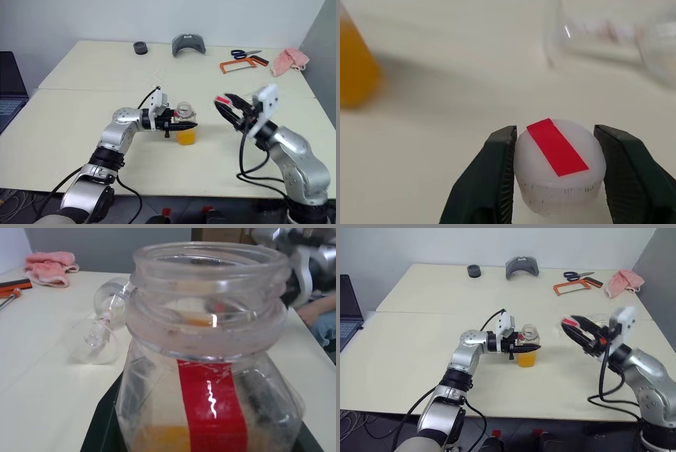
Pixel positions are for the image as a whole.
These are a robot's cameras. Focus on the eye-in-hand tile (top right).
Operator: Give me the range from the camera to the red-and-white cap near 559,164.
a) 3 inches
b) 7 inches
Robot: a) 3 inches
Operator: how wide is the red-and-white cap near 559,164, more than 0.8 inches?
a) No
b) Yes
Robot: b) Yes
